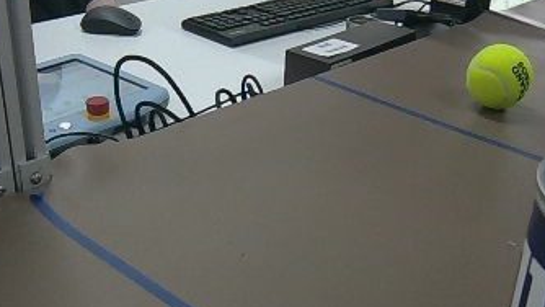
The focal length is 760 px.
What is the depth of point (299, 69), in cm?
107.6
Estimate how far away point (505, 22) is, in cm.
111.1
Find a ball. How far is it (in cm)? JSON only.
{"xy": [500, 74], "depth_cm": 78.5}
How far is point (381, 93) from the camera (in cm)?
84.3
